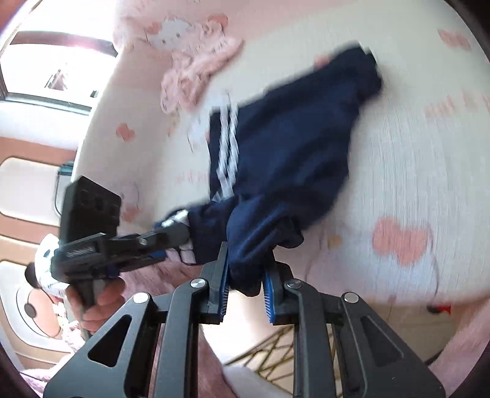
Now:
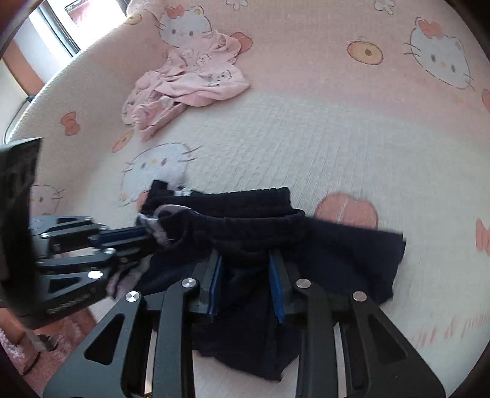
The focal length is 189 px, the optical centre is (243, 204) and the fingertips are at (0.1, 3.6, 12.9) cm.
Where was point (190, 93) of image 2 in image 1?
[207, 64]
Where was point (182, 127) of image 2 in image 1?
[214, 87]
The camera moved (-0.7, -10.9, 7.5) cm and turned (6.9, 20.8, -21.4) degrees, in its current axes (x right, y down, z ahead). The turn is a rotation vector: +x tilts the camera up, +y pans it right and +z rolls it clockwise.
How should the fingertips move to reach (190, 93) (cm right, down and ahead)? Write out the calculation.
Same point in image 1: (207, 64)
Lens distortion: too large to triangulate
Estimated depth ≈ 22.4 cm
Right of the camera ≈ -7.3 cm
Down from the camera ≈ -15.4 cm
From the fingertips = (right, down, depth) - fingertips = (-7.3, -15.4, 22.4) - (0.1, 3.6, 12.9) = (-7.4, -19.0, 9.5) cm
Between the fingers? no
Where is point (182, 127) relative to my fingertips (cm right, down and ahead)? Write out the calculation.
Same point in image 1: (214, 87)
Lens distortion: too large to triangulate
Estimated depth ≈ 21.6 cm
Right of the camera ≈ -7.6 cm
Down from the camera ≈ -9.7 cm
From the fingertips = (right, down, depth) - fingertips = (-7.6, -9.7, 21.6) - (0.1, 3.6, 12.9) = (-7.7, -13.3, 8.7) cm
Between the fingers? no
